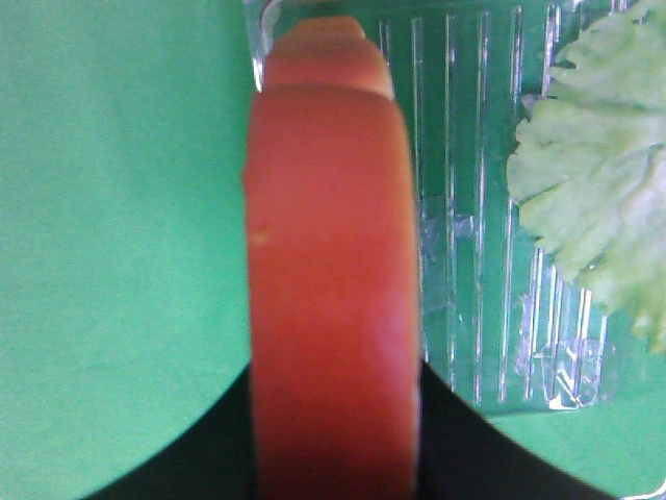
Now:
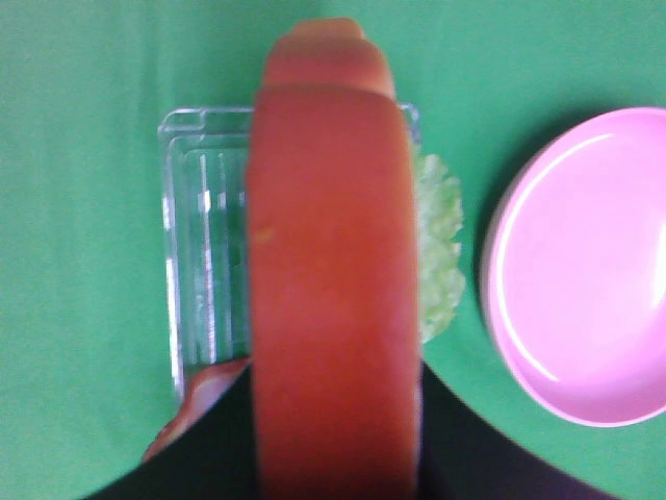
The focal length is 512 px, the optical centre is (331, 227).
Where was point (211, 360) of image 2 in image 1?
hidden
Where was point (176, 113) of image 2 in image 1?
out of view
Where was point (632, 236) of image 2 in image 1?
out of view
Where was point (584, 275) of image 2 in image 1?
out of view
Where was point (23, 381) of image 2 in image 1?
[96, 365]
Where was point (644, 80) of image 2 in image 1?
out of view
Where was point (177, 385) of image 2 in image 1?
hidden
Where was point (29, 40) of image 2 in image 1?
out of view
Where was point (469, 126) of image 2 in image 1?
out of view
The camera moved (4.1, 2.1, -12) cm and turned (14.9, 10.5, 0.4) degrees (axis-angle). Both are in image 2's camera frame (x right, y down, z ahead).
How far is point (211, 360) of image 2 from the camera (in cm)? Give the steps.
In image 1: hidden, so can't triangulate
Estimated depth ≈ 31.4 cm
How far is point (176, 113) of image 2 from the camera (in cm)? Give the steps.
In image 1: out of view, so can't triangulate
Estimated depth ≈ 29.2 cm
